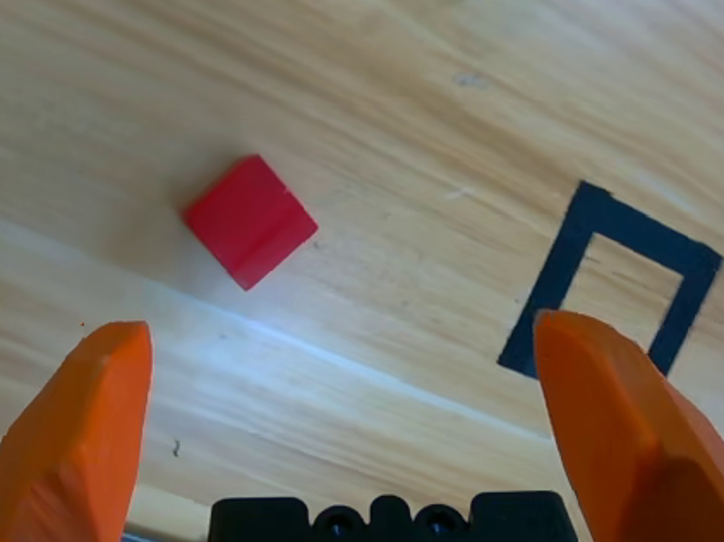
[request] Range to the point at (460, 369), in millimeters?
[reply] 348 millimeters
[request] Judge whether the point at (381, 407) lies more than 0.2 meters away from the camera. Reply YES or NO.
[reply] YES
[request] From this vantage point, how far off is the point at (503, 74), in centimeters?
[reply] 34 centimeters
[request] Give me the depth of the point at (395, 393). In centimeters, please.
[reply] 34 centimeters
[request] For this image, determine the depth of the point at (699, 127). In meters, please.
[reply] 0.37 meters
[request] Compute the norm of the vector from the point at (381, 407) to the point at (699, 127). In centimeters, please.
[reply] 22 centimeters
